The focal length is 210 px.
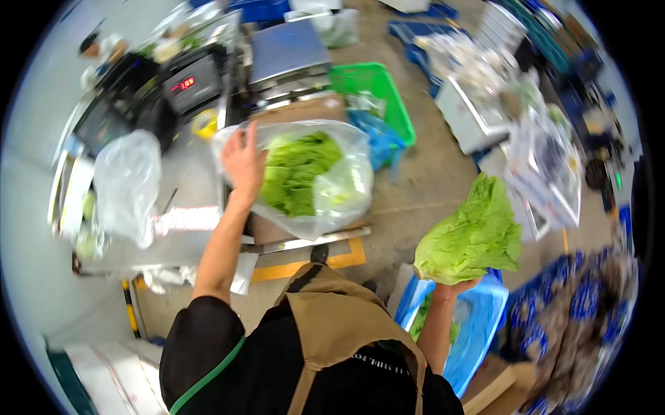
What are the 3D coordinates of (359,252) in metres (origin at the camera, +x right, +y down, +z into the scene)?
(0.222, 0.270, 1.309)

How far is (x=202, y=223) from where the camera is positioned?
613 millimetres

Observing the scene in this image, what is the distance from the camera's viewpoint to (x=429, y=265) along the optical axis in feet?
0.964

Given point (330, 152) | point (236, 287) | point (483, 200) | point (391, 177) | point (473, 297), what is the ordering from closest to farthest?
point (483, 200)
point (330, 152)
point (473, 297)
point (236, 287)
point (391, 177)

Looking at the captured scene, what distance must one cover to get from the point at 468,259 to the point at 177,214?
2.665 ft

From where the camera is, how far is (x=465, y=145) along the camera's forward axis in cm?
109.6

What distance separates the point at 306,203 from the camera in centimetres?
62.9

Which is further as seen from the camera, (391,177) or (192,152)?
(391,177)

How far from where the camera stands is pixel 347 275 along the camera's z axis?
1319 mm

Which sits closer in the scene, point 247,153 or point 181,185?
point 247,153

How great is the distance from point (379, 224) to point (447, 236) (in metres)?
1.064

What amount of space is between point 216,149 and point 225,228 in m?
0.174

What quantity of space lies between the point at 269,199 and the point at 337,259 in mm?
755

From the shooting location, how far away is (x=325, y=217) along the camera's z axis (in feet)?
1.533

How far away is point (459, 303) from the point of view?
0.771 m

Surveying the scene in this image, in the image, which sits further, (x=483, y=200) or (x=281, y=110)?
(x=281, y=110)

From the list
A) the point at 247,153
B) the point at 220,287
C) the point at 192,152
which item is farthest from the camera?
the point at 192,152

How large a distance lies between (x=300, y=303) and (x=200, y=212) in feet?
1.675

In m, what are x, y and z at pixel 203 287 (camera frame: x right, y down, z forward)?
(-0.210, 0.136, 0.314)

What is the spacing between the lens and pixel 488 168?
964mm

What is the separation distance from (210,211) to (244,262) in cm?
43.0

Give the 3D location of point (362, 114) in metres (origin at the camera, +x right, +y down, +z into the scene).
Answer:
(0.280, -0.691, 1.411)

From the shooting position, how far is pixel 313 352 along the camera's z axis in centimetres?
19.0
